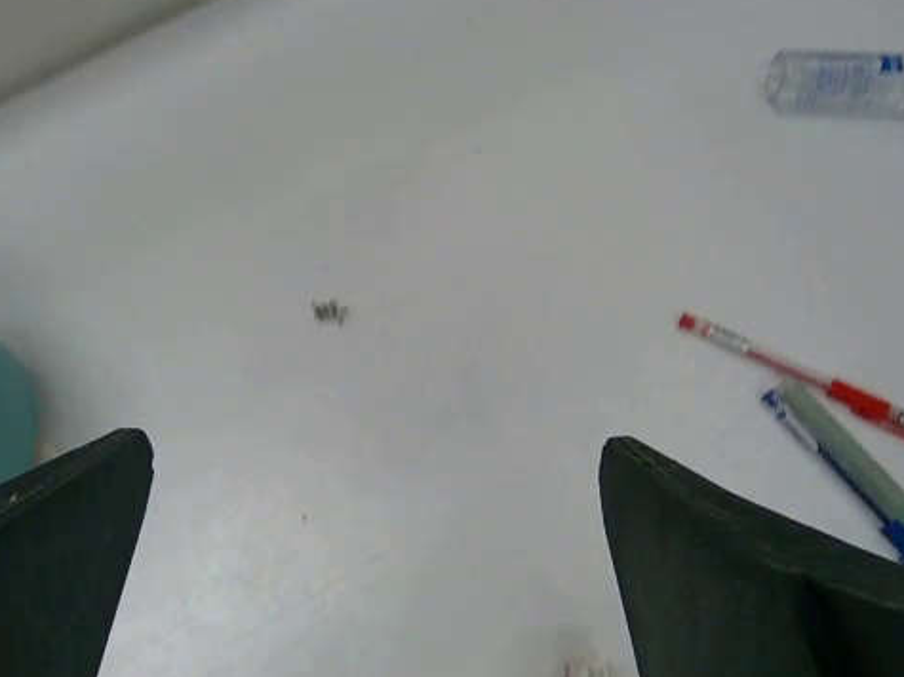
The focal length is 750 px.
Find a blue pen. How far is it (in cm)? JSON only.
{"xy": [893, 527], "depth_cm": 36.1}
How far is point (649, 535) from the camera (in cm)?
11.9
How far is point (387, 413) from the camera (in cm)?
40.4
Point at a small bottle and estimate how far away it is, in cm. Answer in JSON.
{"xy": [809, 80], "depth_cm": 44.0}
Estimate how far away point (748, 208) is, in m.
0.437
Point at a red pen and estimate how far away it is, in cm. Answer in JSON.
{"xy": [864, 404], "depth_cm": 38.4}
